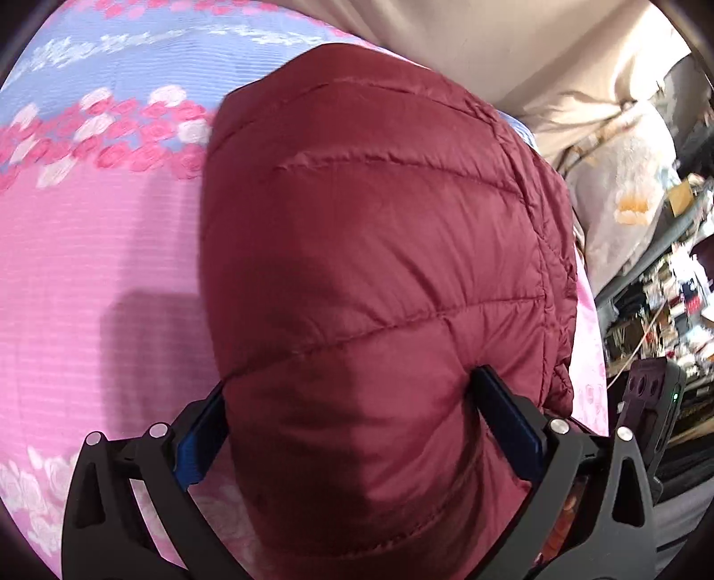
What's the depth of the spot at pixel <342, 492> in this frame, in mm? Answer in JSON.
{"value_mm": 66}
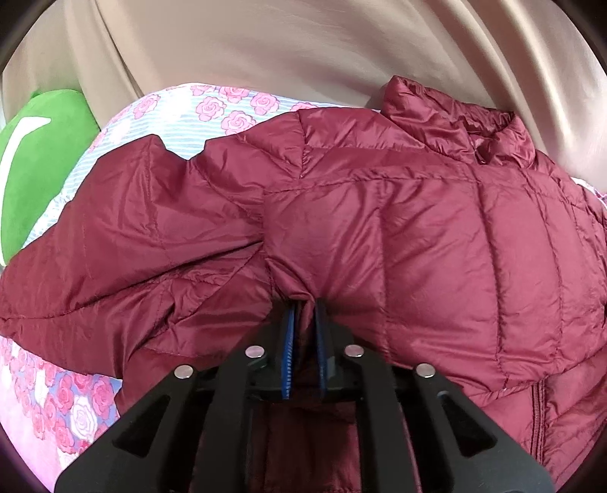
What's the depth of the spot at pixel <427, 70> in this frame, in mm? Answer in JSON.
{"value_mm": 166}
